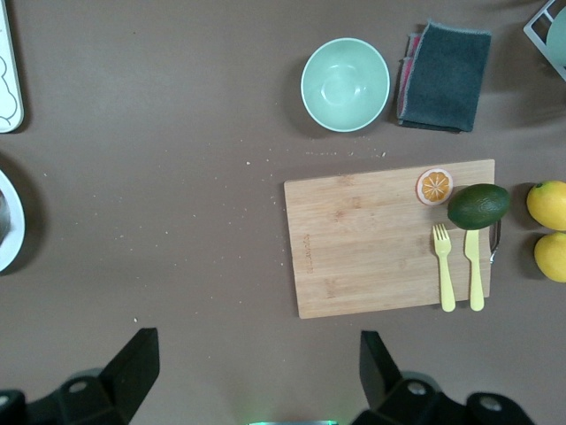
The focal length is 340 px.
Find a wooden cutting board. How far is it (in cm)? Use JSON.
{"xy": [360, 227], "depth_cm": 54.6}
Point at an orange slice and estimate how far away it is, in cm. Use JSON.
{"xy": [435, 185], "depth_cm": 52.8}
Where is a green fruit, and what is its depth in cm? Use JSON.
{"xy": [480, 204], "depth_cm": 48.1}
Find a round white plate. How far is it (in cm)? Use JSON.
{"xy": [11, 245], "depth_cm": 52.8}
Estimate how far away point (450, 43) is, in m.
0.48
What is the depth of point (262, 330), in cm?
60.3
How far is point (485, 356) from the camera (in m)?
0.62
